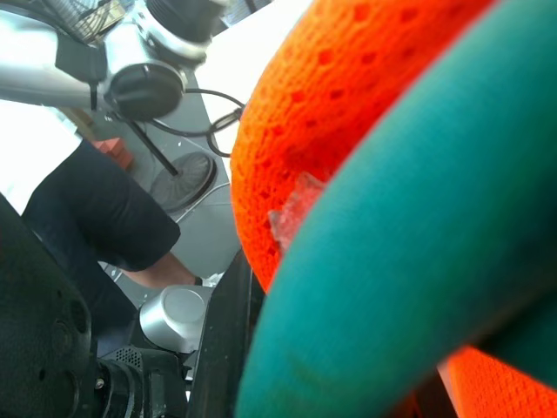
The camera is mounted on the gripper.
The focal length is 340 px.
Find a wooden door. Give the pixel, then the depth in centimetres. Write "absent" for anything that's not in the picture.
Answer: absent
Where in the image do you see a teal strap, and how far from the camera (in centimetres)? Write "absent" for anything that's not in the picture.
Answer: (417, 260), 5.2 centimeters
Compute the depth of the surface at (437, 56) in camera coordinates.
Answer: About 6.1 centimeters.
